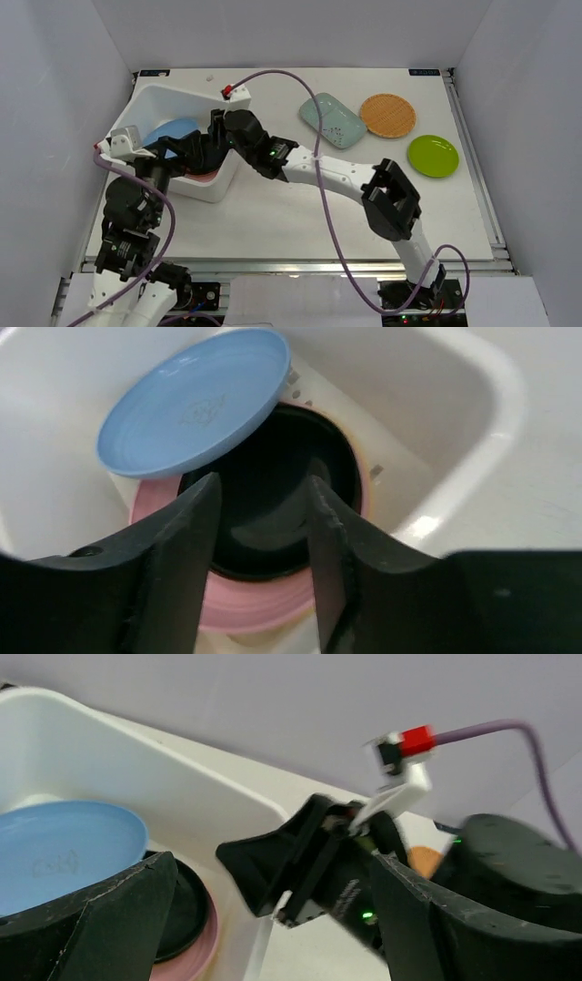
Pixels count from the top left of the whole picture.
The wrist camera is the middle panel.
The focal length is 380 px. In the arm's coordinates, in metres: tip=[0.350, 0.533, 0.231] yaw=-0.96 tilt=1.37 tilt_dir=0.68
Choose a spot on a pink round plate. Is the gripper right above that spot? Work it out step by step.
Pink round plate: pixel (263, 603)
Spot straight below the gripper: (349, 566)
Offset right in the picture ≈ -0.051 m
Offset up in the picture ≈ -0.033 m
Picture right, in the arm's axes = (cos(yaw), sin(yaw)) = (cos(-0.96), sin(-0.96)) = (0.574, -0.819)
Picture up, in the arm's axes = (-sin(yaw), cos(yaw)) = (0.819, 0.574)
Move = offset right × picture right + offset up × picture up = -0.051 × (0.574, -0.819) + (-0.033) × (0.819, 0.574) = (-0.056, 0.023) m
New position = tip + move = (0.350, 0.533) + (-0.056, 0.023) = (0.294, 0.556) m
Distance to move = √((-0.056)² + 0.023²) = 0.061 m
Lined up (within 0.02 m)? 0.061 ≥ 0.02, so no
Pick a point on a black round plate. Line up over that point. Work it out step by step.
Black round plate: pixel (297, 447)
Spot straight below the gripper: (349, 566)
Offset right in the picture ≈ -0.025 m
Offset up in the picture ≈ 0.086 m
Picture right, in the arm's axes = (cos(yaw), sin(yaw)) = (cos(-0.96), sin(-0.96)) = (0.574, -0.819)
Picture up, in the arm's axes = (-sin(yaw), cos(yaw)) = (0.819, 0.574)
Move = offset right × picture right + offset up × picture up = -0.025 × (0.574, -0.819) + 0.086 × (0.819, 0.574) = (0.056, 0.070) m
New position = tip + move = (0.350, 0.533) + (0.056, 0.070) = (0.406, 0.603) m
Distance to move = √(0.056² + 0.070²) = 0.090 m
Lined up to begin with (within 0.02 m)? 0.090 ≥ 0.02, so no
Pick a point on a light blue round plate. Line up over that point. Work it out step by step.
Light blue round plate: pixel (195, 404)
Spot straight below the gripper: (349, 566)
Offset right in the picture ≈ -0.120 m
Offset up in the picture ≈ 0.140 m
Picture right, in the arm's axes = (cos(yaw), sin(yaw)) = (cos(-0.96), sin(-0.96)) = (0.574, -0.819)
Picture up, in the arm's axes = (-sin(yaw), cos(yaw)) = (0.819, 0.574)
Move = offset right × picture right + offset up × picture up = -0.120 × (0.574, -0.819) + 0.140 × (0.819, 0.574) = (0.046, 0.179) m
New position = tip + move = (0.350, 0.533) + (0.046, 0.179) = (0.396, 0.712) m
Distance to move = √(0.046² + 0.179²) = 0.185 m
Lined up to begin with (within 0.02 m)? 0.185 ≥ 0.02, so no
